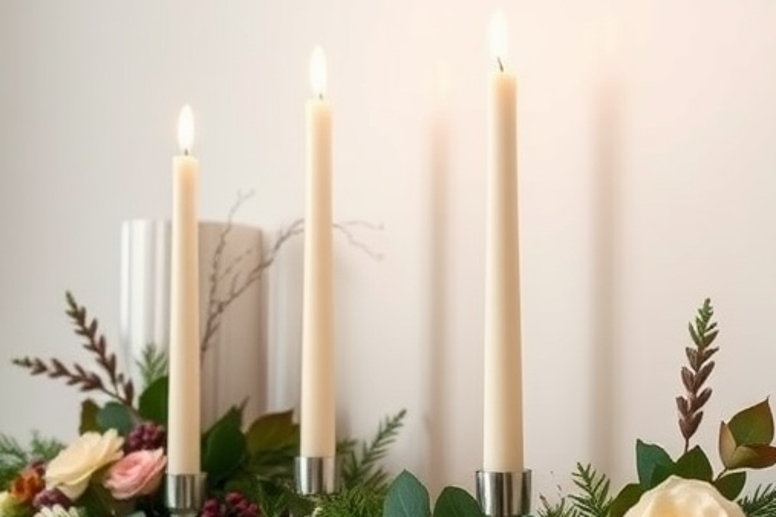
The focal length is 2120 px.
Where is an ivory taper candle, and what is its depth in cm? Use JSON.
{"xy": [502, 271], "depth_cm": 138.9}
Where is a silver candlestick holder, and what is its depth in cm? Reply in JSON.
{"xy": [502, 511], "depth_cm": 136.6}
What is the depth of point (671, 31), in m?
1.464
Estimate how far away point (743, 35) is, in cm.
141.9
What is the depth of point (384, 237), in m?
1.697
